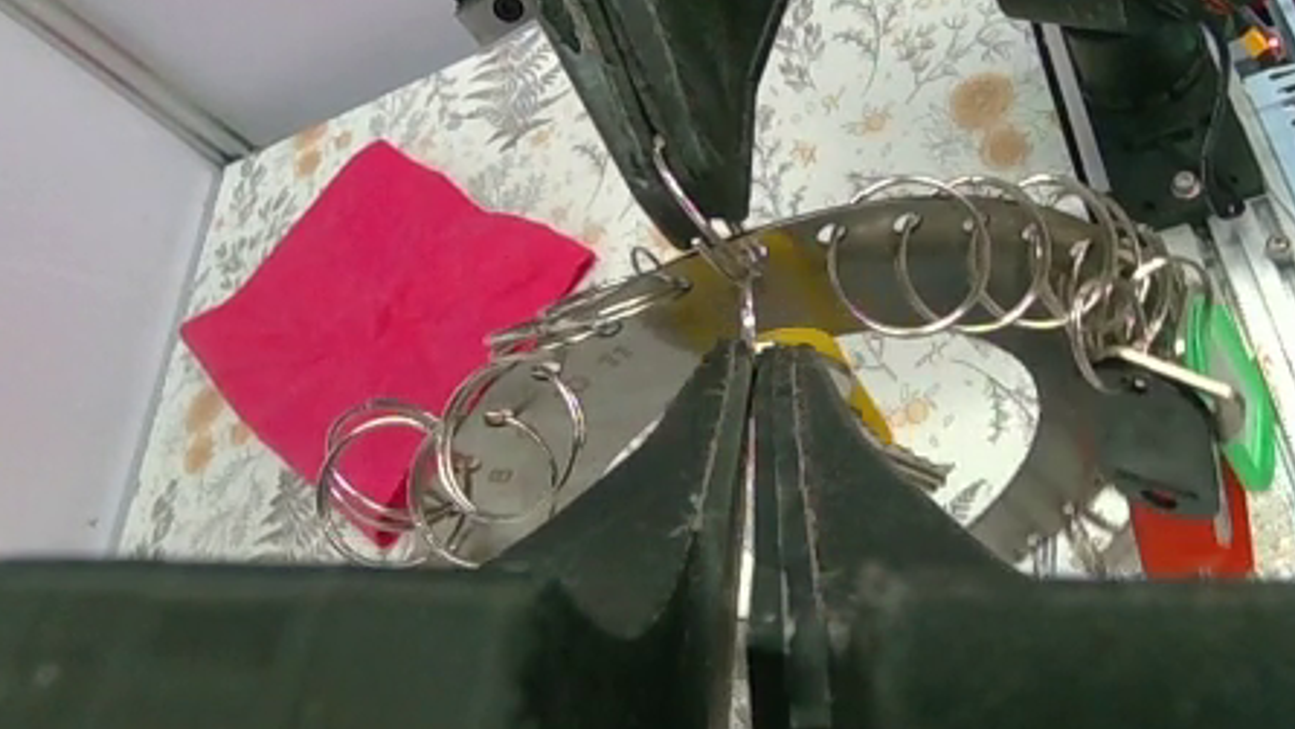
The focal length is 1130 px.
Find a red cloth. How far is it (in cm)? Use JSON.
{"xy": [378, 297], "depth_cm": 77.9}
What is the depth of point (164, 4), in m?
0.921
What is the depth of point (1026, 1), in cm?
53.1
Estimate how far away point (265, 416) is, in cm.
77.6
